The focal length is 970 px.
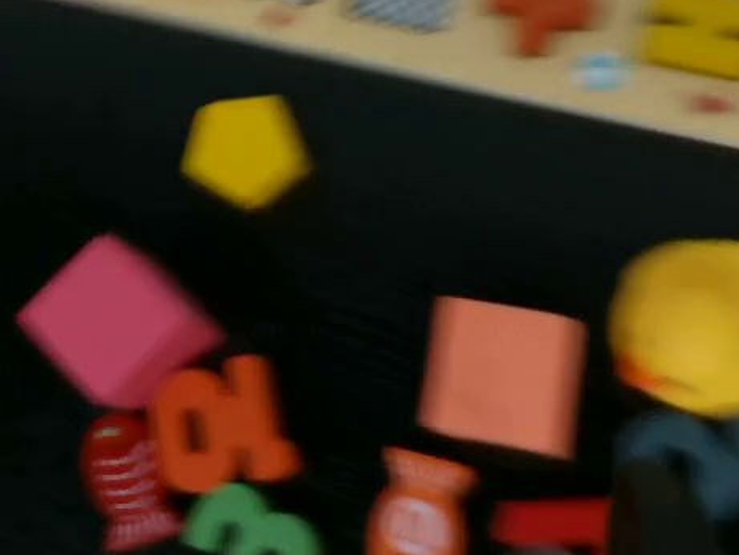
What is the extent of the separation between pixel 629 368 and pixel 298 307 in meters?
0.105

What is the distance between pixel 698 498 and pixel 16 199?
0.239 m

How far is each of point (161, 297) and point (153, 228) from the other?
47mm

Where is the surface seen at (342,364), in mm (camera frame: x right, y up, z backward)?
(-9, -28, -312)

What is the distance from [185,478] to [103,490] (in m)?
0.027

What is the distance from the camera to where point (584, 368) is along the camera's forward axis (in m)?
0.304

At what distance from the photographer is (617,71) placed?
0.327 m

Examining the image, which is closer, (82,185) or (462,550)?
(462,550)

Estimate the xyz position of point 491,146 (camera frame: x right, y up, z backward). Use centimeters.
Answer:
(4.1, 4.4, -32.4)

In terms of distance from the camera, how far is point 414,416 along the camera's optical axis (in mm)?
306

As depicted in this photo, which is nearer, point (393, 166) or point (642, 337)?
point (642, 337)

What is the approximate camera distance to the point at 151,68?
33.9 cm

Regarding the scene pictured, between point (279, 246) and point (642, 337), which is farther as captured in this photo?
point (279, 246)

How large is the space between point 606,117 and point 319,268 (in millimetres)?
107

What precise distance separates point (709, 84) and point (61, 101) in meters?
0.221

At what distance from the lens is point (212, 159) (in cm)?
31.6

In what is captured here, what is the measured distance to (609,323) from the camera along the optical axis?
0.307 metres

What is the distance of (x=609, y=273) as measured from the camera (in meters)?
0.310

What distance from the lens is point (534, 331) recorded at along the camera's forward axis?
0.900 feet

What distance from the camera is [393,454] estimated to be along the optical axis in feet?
0.970

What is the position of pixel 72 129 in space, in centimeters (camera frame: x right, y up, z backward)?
(-10.4, 5.2, -33.8)
